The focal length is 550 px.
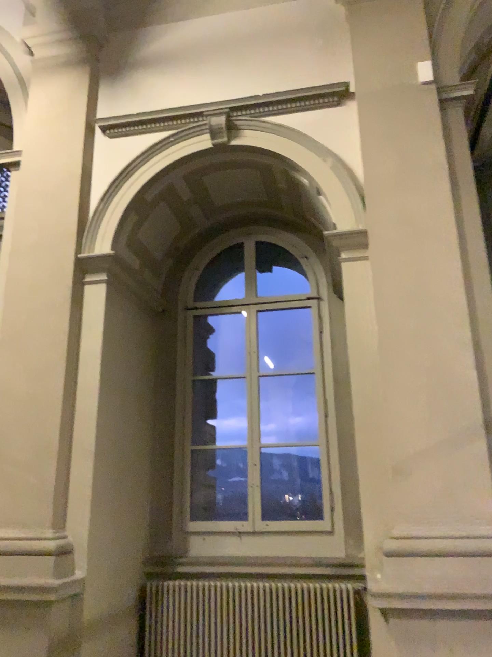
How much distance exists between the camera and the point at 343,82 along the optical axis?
4.16 metres

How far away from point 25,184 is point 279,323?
7.82ft

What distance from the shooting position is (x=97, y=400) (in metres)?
3.79

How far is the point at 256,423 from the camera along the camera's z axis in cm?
465

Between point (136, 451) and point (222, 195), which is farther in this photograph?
point (222, 195)

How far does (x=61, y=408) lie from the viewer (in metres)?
3.70

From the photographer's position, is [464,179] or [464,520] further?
[464,179]

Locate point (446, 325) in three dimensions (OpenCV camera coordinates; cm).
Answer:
(121, 3, 330)

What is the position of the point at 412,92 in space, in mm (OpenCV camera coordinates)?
(1176, -1604, 3838)

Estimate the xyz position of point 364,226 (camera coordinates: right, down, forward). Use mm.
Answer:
(800, -642, 3676)

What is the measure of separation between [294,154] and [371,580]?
2.85 m

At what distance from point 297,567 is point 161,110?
3725 millimetres

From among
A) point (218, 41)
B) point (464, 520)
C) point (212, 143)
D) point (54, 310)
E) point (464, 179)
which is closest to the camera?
point (464, 520)

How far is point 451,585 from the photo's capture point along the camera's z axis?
2.79 meters

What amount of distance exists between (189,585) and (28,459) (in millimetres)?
1542

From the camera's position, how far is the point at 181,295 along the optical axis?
497cm

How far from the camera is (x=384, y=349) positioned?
11.3 ft

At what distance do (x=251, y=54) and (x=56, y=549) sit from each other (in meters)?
3.89

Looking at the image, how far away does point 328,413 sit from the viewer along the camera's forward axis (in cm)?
454

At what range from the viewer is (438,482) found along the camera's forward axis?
3.06m

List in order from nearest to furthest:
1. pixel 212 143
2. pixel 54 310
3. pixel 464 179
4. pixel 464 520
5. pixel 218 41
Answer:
pixel 464 520, pixel 464 179, pixel 54 310, pixel 212 143, pixel 218 41

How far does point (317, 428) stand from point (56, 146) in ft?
10.2

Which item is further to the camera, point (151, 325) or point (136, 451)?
point (151, 325)
